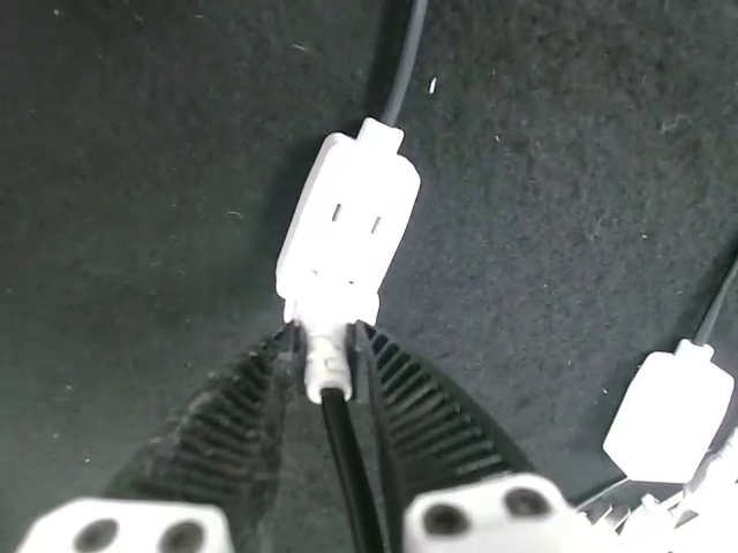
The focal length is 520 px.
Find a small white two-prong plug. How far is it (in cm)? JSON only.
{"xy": [328, 360], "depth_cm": 12.5}
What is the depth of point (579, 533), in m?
0.07
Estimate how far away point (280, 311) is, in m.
0.18
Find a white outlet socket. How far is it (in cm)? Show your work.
Location: (348, 219)
Edges: (297, 208), (398, 244)
Span in the image = √((398 − 297)² + (244 − 208)²) = 107 px
True span ≈ 3.1 cm
Distance = focal length × true span ÷ span in the image = 520 × 3.1 ÷ 107 = 15.1 cm
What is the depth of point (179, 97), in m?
0.14
